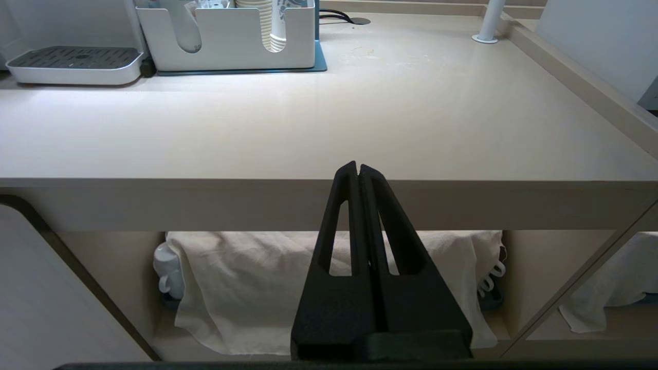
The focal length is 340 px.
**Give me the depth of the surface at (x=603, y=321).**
78.2cm

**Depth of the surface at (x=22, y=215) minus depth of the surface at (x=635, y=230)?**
-8.1cm

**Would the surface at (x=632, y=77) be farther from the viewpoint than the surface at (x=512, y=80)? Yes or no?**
No

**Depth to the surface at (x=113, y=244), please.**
59.0cm

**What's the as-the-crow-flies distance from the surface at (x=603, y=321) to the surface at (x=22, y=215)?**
112.7cm

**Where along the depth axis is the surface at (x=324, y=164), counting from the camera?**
41.0cm

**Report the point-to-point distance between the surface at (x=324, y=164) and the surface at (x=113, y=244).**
43.5cm

